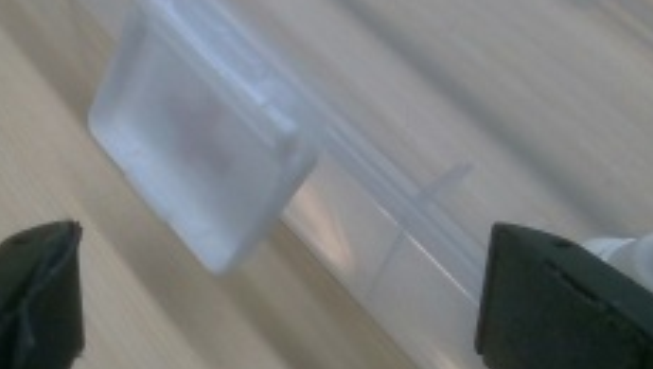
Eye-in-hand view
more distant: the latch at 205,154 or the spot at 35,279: latch at 205,154
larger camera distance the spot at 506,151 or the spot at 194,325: spot at 506,151
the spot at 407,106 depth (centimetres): 26.0
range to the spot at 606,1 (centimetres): 29.1
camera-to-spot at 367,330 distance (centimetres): 22.1
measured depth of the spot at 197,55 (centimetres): 14.9
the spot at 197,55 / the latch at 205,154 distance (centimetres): 3.4
